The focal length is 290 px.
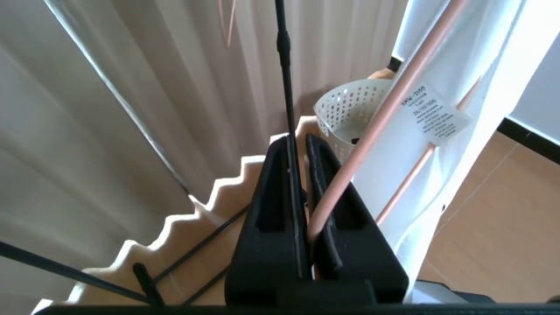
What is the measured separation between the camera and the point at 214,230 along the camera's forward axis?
1295 mm

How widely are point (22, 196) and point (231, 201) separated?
2.534 feet

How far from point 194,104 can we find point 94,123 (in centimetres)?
30.4

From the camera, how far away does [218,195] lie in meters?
1.408

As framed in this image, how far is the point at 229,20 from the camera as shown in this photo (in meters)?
0.841

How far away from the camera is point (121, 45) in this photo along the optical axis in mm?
709

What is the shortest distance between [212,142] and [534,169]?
4.799 ft

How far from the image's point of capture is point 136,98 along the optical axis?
2.638ft

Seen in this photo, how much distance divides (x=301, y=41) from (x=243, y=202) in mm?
760

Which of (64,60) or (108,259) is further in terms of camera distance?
(108,259)

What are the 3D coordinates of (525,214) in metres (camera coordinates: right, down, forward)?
(1.045, 0.245, 1.194)

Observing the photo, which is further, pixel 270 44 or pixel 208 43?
pixel 270 44

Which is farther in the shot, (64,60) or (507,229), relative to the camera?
(507,229)

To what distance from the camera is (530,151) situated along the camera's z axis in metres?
1.364

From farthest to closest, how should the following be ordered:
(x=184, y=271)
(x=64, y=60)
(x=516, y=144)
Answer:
(x=516, y=144)
(x=184, y=271)
(x=64, y=60)

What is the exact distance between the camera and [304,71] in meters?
1.273

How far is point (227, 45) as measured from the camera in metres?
0.907

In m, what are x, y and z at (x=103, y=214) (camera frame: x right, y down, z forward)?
(-0.623, 0.208, 1.015)

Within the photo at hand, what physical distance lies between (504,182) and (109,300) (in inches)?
70.34

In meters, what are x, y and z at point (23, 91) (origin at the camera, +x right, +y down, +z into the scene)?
(-0.566, -0.145, 0.631)

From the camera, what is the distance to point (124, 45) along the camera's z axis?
0.715 meters

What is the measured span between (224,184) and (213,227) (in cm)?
22.5

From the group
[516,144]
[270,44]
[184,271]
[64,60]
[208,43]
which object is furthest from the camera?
[516,144]
